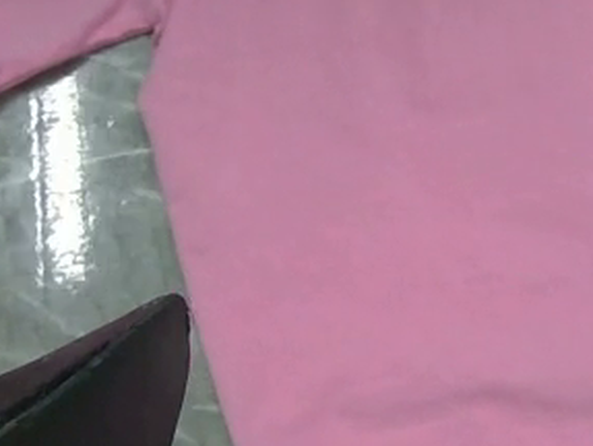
- the surface at 168,354 z-depth: 14.3 cm.
- the surface at 589,370 camera range: 34.0 cm.
- the surface at 168,354–the surface at 589,370 distance: 25.0 cm.
- the surface at 348,248 range from camera: 35.0 cm.
- camera depth of the surface at 352,385: 33.8 cm.
- camera depth of the surface at 222,207: 35.3 cm.
